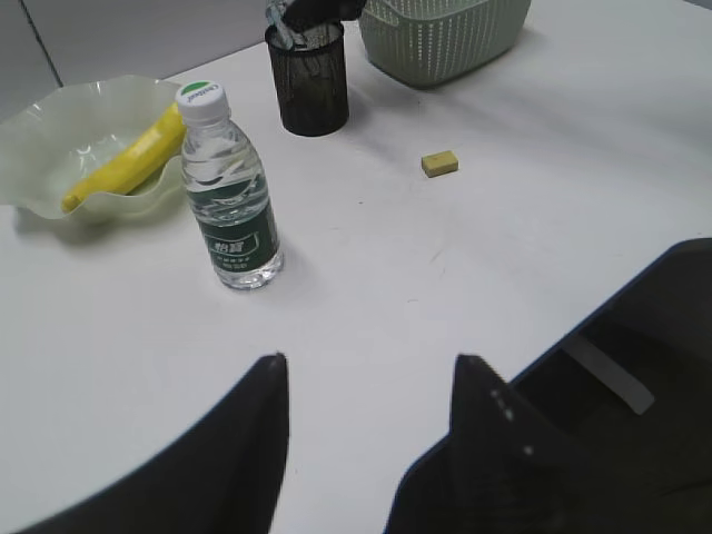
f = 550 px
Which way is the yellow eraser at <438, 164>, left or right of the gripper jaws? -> right
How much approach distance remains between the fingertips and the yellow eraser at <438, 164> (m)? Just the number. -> 0.428
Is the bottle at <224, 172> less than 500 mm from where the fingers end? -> Yes.
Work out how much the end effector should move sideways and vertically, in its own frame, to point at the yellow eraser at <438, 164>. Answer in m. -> right: 0.076, then down: 0.045
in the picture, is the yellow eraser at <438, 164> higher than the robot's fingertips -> Yes.
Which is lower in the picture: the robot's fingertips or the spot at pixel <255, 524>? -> The spot at pixel <255, 524>.
